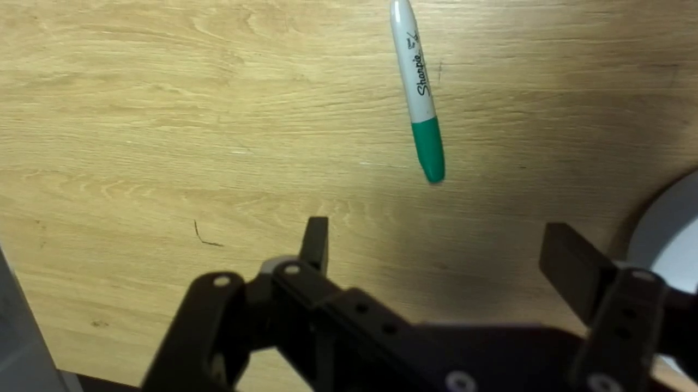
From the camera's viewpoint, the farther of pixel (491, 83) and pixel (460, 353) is pixel (491, 83).
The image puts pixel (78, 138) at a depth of 40.9 centimeters.
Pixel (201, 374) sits 7.8 centimeters from the camera.
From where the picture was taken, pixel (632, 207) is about 31.3 centimeters away.
